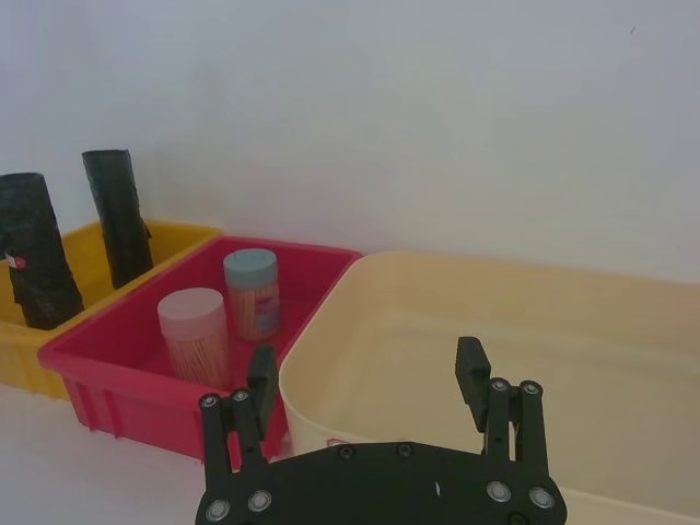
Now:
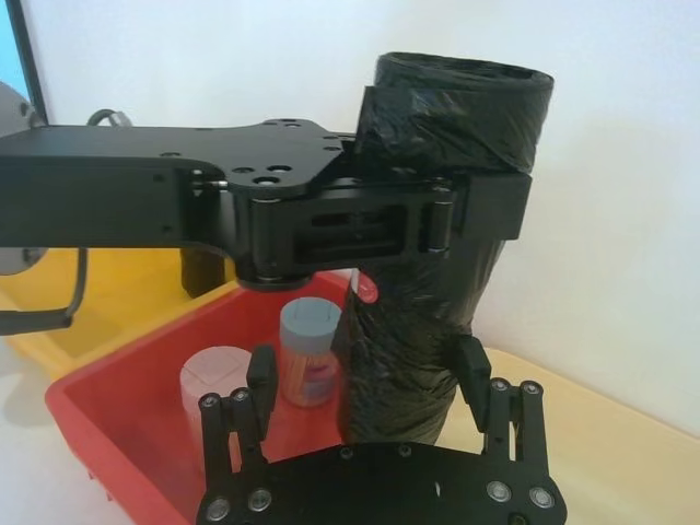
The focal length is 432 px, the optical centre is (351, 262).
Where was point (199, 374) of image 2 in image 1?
[174, 306]
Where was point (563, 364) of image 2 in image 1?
[445, 249]
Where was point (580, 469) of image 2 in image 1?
[475, 320]
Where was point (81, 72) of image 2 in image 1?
out of view
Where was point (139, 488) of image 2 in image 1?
[156, 381]
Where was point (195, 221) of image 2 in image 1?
moved
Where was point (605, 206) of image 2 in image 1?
[439, 123]
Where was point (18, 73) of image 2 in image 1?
out of view
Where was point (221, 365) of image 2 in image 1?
[190, 298]
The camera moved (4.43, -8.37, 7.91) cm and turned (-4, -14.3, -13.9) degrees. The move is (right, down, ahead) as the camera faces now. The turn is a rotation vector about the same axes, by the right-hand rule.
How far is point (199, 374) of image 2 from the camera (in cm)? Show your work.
Same point in image 1: (174, 306)
Lens distortion: small
With the camera's turn undone = (174, 306) rotated by (4, 14.3, 13.9) degrees = (288, 246)
Shift in y = 246 − 374 = -128 px
Pixels from centre = 246 − 262 = -16 px
Depth = (focal length × move down − pixels from centre × move ahead) ÷ shift = (432 × (-8.37) − (-16) × 7.91) ÷ (-128) = (-3615.84 − (-126.56)) ÷ (-128) = -3489.28 ÷ (-128) = 27.3 cm
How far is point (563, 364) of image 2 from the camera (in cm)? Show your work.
Same point in image 1: (445, 249)
Lens distortion: small
With the camera's turn undone = (445, 249) rotated by (4, 14.3, 13.9) degrees = (571, 255)
Shift in y = 255 − 364 = -109 px
Pixels from centre = 255 − 262 = -7 px
Depth = (focal length × move down − pixels from centre × move ahead) ÷ shift = (432 × (-8.37) − (-7) × 7.91) ÷ (-109) = (-3615.84 − (-55.37)) ÷ (-109) = -3560.47 ÷ (-109) = 32.7 cm
